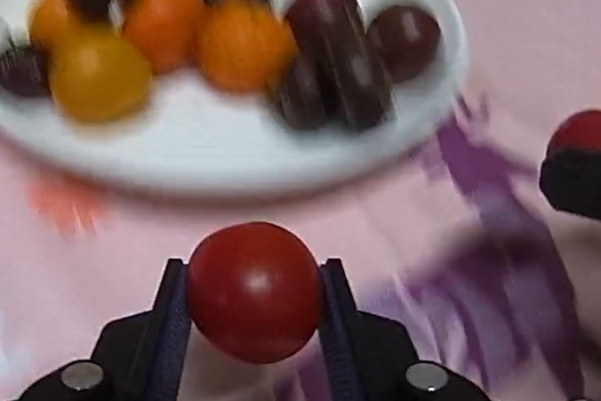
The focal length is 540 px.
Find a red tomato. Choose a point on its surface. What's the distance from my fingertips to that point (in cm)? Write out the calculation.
Where the fingertips would meet: pixel (250, 284), depth ~ 13.1 cm
Red tomato: pixel (255, 293), depth ~ 10.3 cm
Forward = object depth - fingertip depth = 10.3 - 13.1 = -2.8 cm
Right of the fingertips ~ 0.1 cm
Down from the fingertips ~ -0.5 cm
Straight-line distance = sqrt(forward**2 + right**2 + down**2) = sqrt((-2.8)**2 + 0.1**2 + (-0.5)**2) = 2.8 cm
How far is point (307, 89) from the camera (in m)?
0.200
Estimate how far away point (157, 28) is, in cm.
21.1
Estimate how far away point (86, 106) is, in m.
0.194
